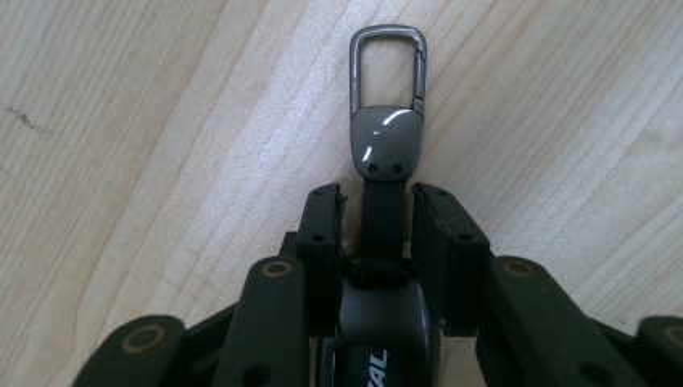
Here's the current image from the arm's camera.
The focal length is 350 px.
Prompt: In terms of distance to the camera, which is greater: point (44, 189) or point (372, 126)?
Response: That's point (44, 189).

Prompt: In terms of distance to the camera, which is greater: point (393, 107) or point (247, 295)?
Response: That's point (393, 107).

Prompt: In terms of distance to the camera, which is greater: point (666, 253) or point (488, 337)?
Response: That's point (666, 253).

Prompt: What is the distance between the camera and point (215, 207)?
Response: I'd say 116 mm.

